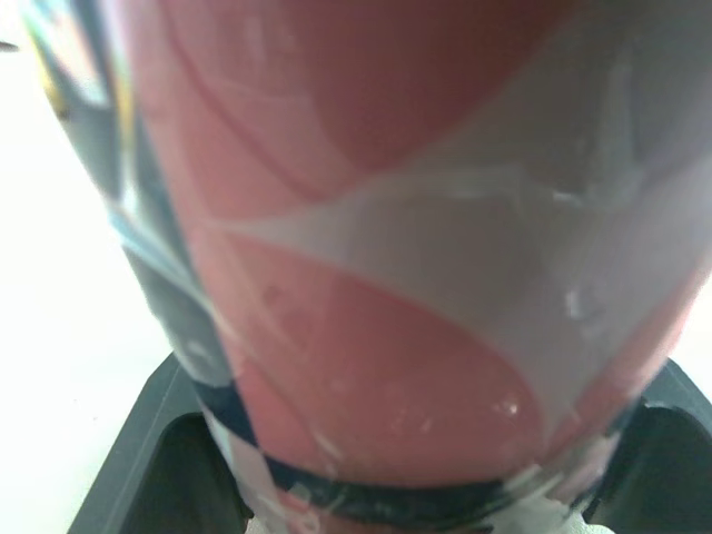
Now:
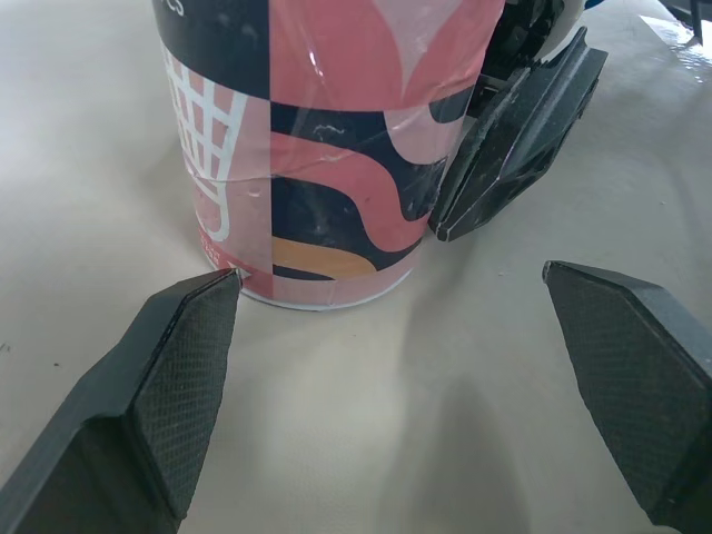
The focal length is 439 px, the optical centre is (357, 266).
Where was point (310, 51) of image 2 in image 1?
moved
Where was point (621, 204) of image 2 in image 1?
out of view
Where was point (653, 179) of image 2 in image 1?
out of view
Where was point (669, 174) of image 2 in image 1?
out of view
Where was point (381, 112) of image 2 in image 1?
moved
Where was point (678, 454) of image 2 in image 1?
on the gripper
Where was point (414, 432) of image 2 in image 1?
out of view
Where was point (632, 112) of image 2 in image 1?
out of view
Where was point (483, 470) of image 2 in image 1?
out of view
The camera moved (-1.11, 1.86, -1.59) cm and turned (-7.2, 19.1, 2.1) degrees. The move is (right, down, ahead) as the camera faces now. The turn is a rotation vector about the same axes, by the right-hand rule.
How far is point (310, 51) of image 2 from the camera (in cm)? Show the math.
In image 1: it moved, so can't triangulate
Depth ≈ 6.8 cm
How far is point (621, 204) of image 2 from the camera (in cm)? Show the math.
In image 1: out of view, so can't triangulate
Depth ≈ 17.0 cm
